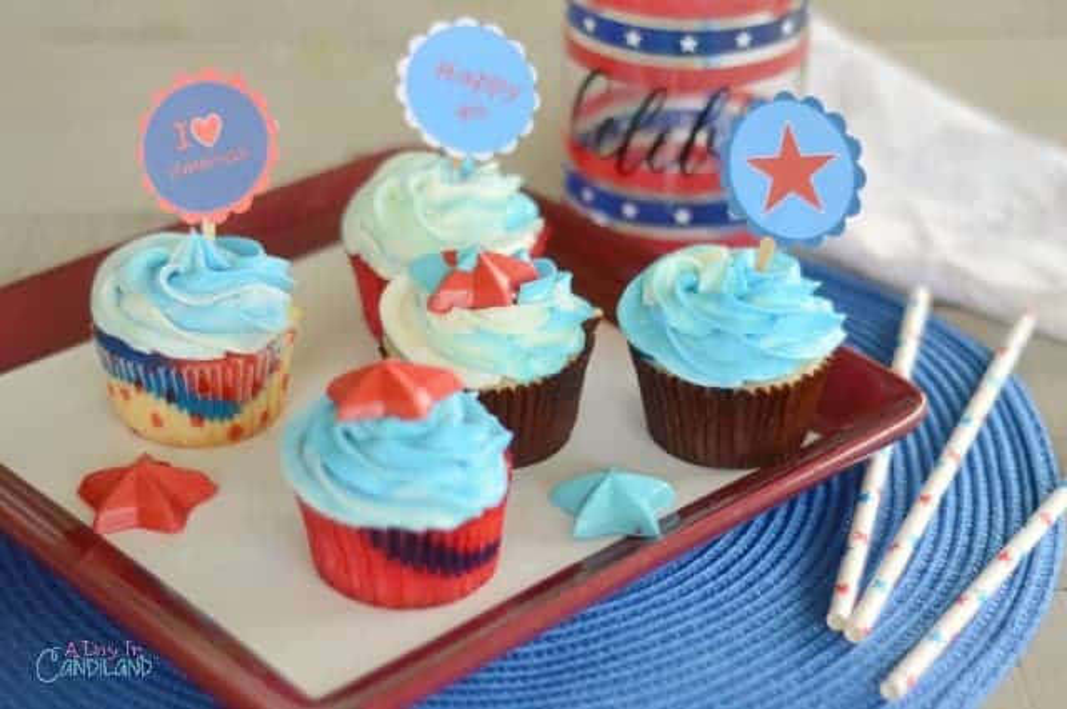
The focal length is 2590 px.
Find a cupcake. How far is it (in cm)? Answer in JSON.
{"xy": [399, 484], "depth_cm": 81.4}
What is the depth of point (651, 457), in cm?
92.3
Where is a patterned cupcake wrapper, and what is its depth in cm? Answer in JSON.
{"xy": [404, 559], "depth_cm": 82.2}
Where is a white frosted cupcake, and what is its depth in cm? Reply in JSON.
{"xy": [499, 337], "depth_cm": 89.5}
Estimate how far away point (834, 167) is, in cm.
89.1
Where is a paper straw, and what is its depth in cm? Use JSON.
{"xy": [874, 474], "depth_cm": 93.8}
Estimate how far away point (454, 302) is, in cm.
90.1
